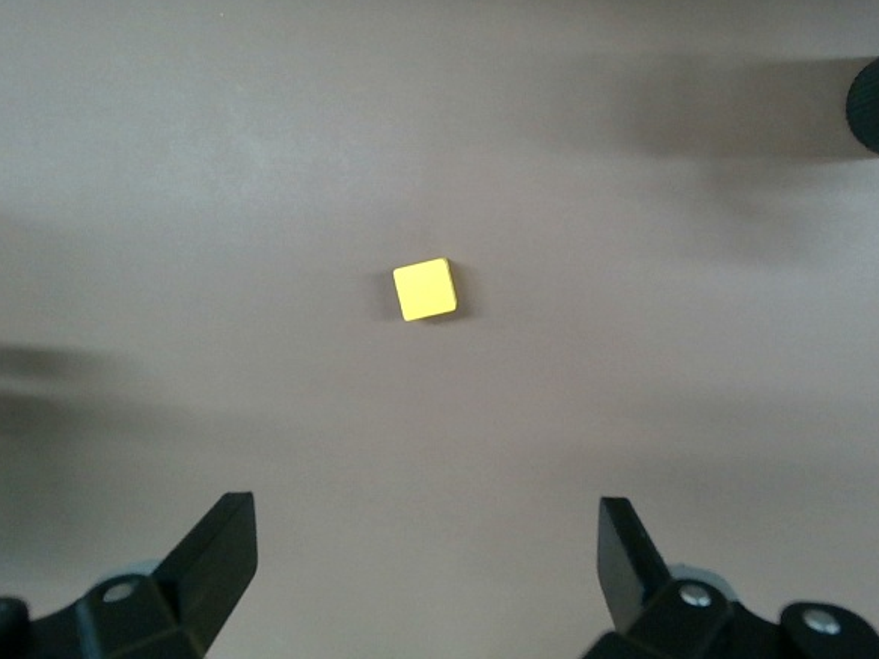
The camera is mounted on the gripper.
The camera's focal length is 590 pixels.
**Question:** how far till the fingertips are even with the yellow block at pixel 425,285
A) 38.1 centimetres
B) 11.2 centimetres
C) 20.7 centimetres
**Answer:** A)

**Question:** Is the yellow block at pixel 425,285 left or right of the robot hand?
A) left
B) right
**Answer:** A)

